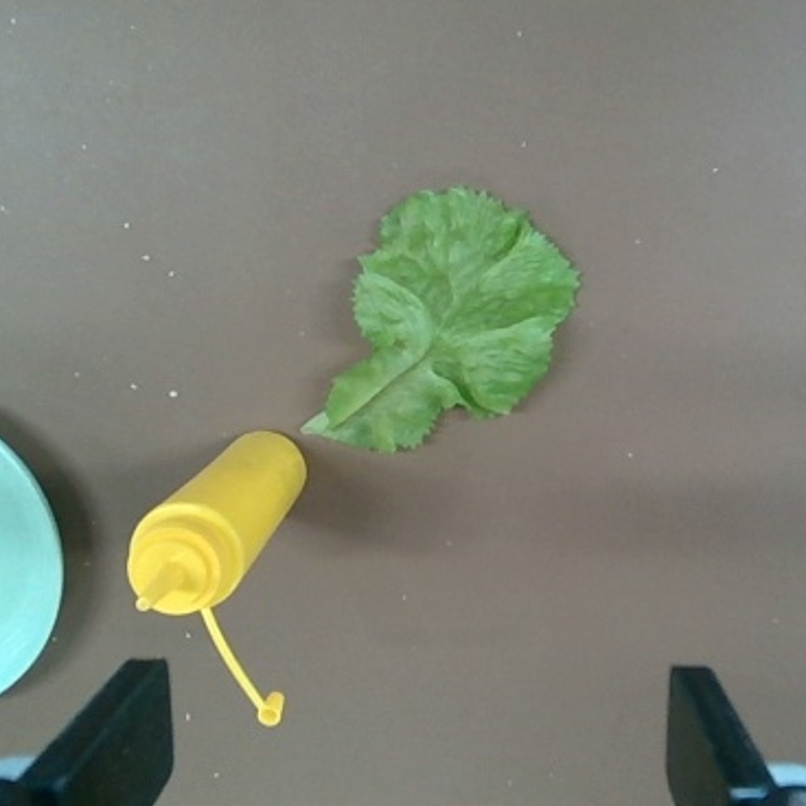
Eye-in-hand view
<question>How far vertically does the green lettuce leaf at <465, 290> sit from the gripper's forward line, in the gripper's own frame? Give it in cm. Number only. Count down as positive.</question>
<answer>-7.1</answer>
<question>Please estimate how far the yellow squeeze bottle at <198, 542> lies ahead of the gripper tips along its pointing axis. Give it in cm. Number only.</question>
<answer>17.5</answer>
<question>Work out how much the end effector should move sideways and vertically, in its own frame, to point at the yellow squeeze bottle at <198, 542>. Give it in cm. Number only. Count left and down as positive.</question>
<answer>(+10.2, +2.7)</answer>
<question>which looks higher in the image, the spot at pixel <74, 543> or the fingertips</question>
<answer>the spot at pixel <74, 543></answer>
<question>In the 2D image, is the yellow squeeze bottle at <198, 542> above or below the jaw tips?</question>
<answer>above</answer>
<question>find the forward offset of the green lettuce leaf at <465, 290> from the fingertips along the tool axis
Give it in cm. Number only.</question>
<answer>30.6</answer>
